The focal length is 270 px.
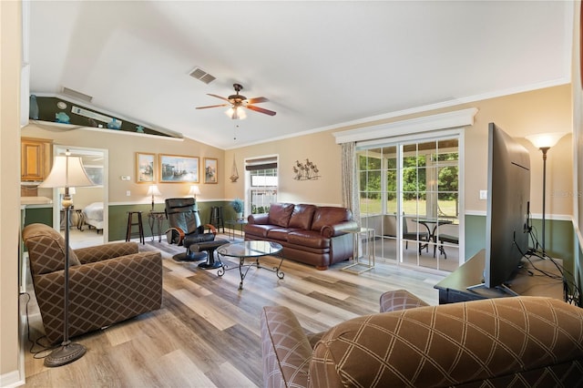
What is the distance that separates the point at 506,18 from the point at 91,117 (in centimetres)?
709

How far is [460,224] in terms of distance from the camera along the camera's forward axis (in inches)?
146

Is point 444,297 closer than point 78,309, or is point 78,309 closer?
point 444,297

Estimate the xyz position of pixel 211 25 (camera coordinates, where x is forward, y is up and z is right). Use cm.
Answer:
(289, 181, -86)

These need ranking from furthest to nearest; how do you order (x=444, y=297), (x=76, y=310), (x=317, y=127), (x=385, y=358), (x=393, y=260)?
(x=317, y=127), (x=393, y=260), (x=76, y=310), (x=444, y=297), (x=385, y=358)

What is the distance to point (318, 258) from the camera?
4172 millimetres

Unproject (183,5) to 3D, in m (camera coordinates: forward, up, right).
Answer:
(2.65, 1.86, -1.06)

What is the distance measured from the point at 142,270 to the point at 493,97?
449cm

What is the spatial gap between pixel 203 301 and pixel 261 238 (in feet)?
7.54

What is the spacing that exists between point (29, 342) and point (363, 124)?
16.0 feet

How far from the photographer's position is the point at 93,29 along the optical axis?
329cm

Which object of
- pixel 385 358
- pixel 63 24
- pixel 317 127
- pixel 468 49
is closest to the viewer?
pixel 385 358

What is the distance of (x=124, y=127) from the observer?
6250 millimetres

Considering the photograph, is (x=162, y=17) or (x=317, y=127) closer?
(x=162, y=17)

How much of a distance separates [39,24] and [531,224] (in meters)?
6.28

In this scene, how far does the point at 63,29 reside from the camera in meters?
3.31

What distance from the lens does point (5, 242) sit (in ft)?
5.62

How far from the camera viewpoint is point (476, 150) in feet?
11.6

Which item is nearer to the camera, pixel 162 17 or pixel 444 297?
pixel 444 297

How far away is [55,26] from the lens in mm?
3256

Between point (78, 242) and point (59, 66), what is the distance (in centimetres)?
416

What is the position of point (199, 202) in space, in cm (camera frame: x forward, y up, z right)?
(749, -24, -258)

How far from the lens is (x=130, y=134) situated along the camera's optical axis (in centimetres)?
632
